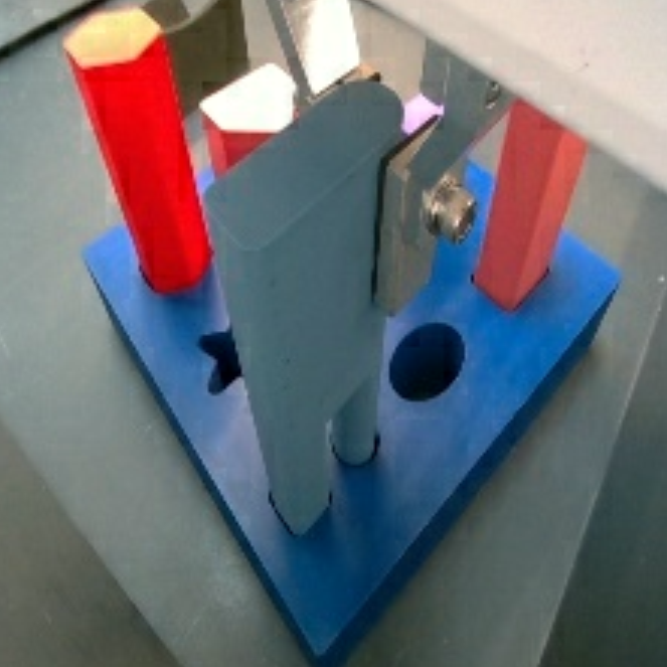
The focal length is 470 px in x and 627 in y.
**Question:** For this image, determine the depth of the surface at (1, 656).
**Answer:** 17.7 centimetres

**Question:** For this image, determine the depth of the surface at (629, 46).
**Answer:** 6.3 centimetres

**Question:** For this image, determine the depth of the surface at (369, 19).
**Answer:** 53.8 centimetres

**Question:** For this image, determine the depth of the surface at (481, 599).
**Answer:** 23.0 centimetres

